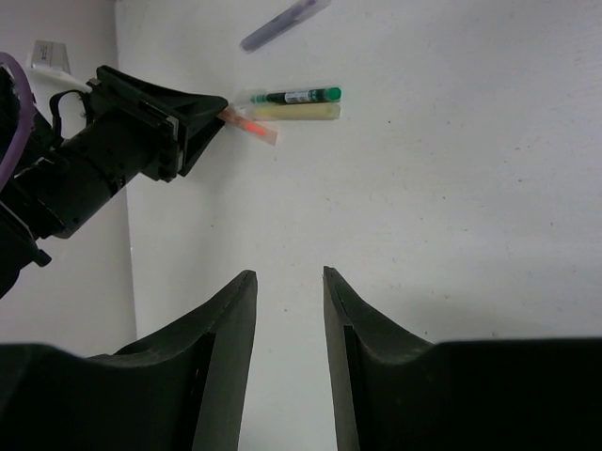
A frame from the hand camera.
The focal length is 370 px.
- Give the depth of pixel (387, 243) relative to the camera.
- Its depth is about 27.0 cm.
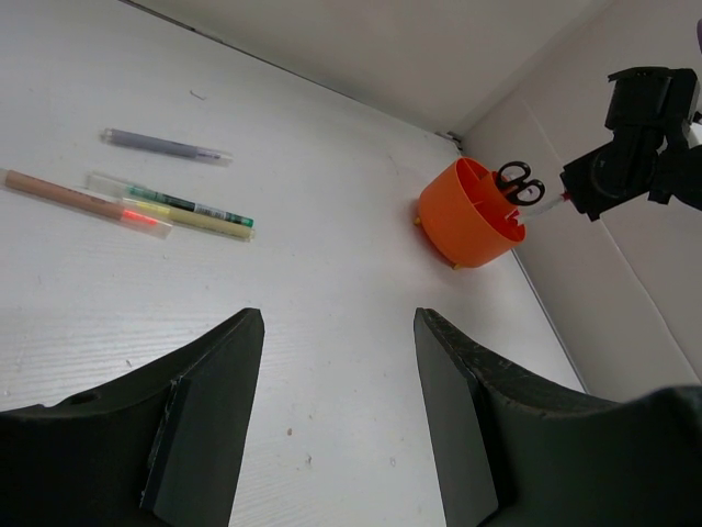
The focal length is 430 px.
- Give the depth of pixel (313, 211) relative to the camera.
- Its depth is about 50.0 cm.
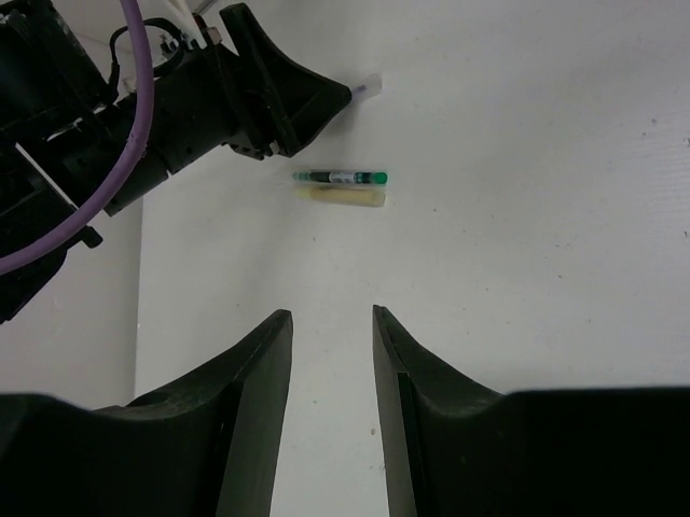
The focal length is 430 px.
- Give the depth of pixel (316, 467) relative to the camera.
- Its depth is about 37.7 cm.
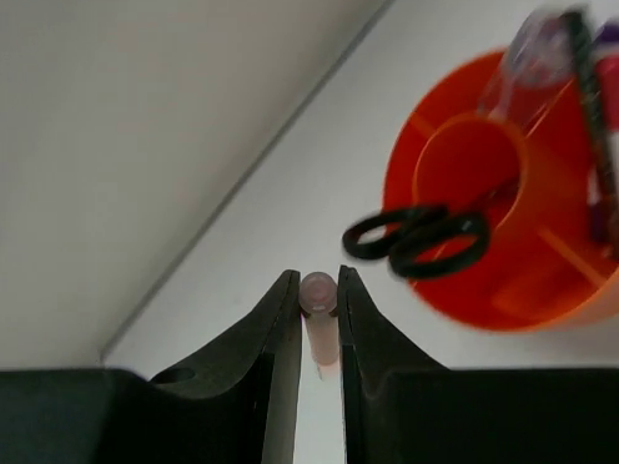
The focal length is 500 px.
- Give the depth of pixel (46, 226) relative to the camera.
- Its depth is about 59.3 cm.
